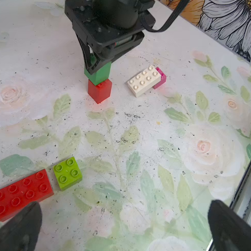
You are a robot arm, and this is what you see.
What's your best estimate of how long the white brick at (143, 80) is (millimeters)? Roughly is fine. Roughly 66 mm
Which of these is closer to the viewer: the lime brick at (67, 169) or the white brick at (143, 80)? The lime brick
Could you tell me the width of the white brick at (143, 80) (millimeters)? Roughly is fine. Roughly 38 mm
